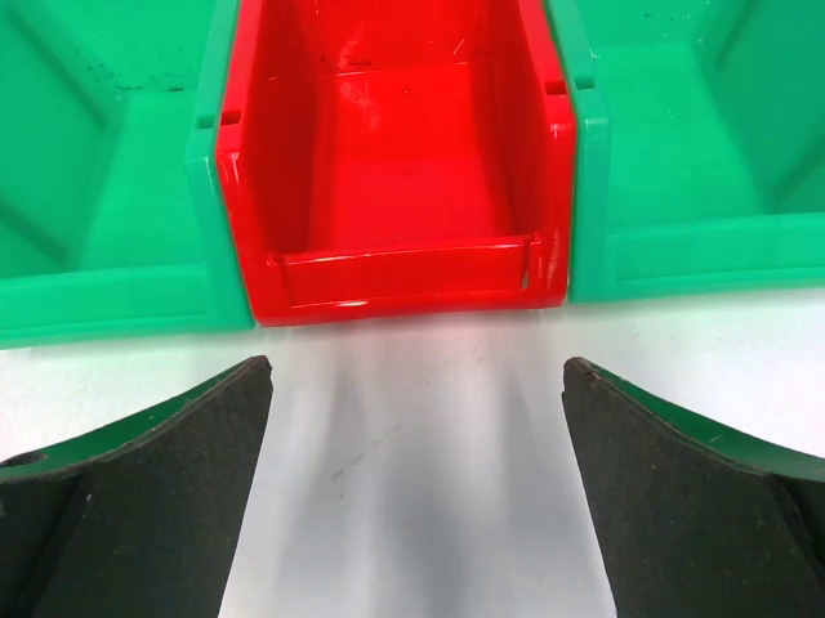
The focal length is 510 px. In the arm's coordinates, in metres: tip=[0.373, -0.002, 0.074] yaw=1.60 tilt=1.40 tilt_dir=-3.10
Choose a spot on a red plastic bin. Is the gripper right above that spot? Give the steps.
Red plastic bin: pixel (396, 138)
Where the gripper would land: (428, 428)
Error right in the picture ≈ -0.014 m
Error up in the picture ≈ 0.154 m
Picture right, in the arm's axes = (cos(yaw), sin(yaw)) = (cos(1.60), sin(1.60)) = (-0.029, 1.000)
Picture up, in the arm's axes = (-sin(yaw), cos(yaw)) = (-1.000, -0.029)
Move = error right × picture right + error up × picture up = -0.014 × (-0.029, 1.000) + 0.154 × (-1.000, -0.029) = (-0.154, -0.018) m
New position = tip + move = (0.373, -0.002) + (-0.154, -0.018) = (0.219, -0.020) m
Length of the move = √((-0.154)² + (-0.018)²) = 0.155 m
Lined up (within 0.02 m)? 0.155 ≥ 0.02, so no
